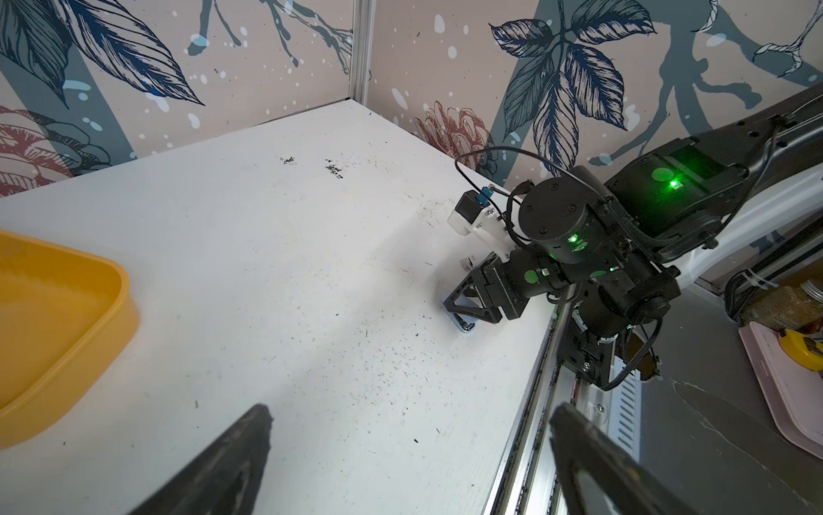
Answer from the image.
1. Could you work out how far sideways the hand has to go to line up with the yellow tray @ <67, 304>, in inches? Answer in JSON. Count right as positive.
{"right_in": -15.1}
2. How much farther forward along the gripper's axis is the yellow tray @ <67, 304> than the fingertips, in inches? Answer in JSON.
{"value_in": 8.2}
